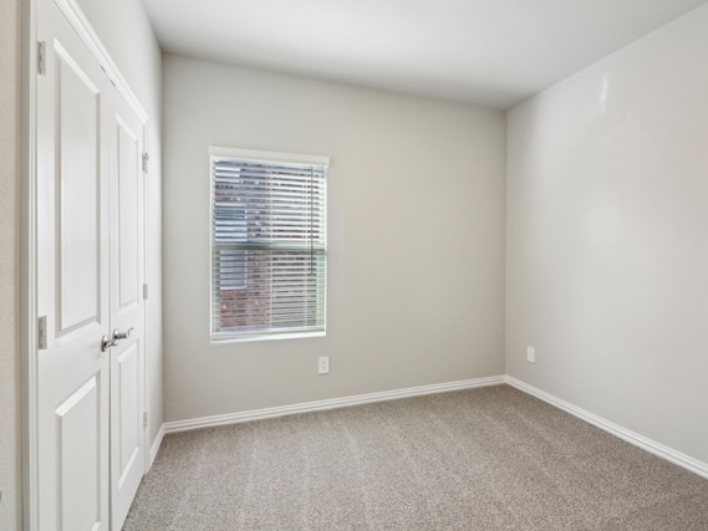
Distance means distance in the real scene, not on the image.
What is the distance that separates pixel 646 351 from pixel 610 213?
977mm

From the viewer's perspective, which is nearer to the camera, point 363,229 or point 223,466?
point 223,466

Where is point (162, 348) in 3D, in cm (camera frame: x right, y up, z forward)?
(-135, -59, 273)

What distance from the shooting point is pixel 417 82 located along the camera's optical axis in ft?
10.2

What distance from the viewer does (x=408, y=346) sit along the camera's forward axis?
3.35 m

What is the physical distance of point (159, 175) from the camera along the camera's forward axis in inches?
104

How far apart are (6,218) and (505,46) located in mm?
2867

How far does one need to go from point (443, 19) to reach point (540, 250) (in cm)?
201

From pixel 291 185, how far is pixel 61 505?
2300mm

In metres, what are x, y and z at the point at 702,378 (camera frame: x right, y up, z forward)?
(2.03, -0.66, 2.09)

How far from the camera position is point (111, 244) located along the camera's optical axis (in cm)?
165

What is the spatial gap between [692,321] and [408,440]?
189cm

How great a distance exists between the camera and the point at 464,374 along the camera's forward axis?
11.6 ft

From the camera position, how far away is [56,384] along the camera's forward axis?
46.8 inches

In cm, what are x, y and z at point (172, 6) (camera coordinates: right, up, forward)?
(-105, 151, 225)

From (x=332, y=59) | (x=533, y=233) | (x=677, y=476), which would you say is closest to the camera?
(x=677, y=476)

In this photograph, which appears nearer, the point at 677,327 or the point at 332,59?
the point at 677,327

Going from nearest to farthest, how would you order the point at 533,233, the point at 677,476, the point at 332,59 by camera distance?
the point at 677,476 < the point at 332,59 < the point at 533,233

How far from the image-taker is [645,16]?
2.19 m

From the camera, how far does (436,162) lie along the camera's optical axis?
340 centimetres

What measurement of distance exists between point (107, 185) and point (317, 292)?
1.77m

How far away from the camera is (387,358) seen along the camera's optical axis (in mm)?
3288
